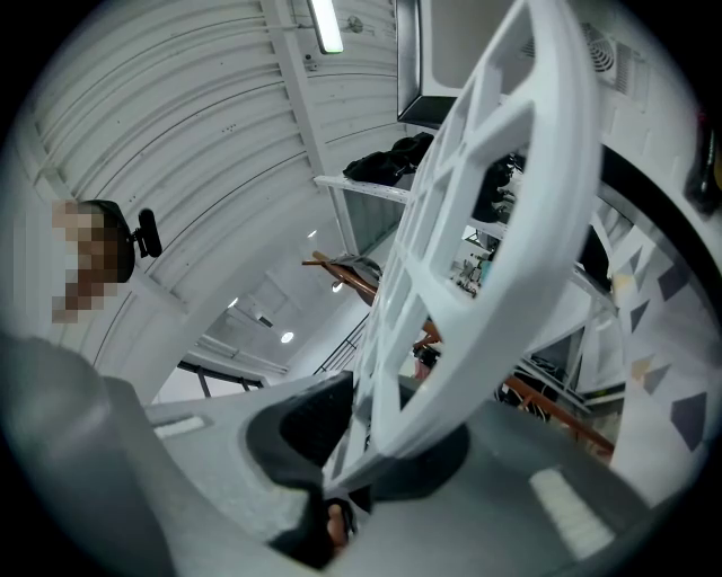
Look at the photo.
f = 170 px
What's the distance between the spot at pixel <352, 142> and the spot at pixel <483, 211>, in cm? The distance is about 217.0 cm.
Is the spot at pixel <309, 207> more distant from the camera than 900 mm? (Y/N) Y
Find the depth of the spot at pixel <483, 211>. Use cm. Depth: 41.9 cm.
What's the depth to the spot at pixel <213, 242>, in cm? Its depth is about 126.9 cm.
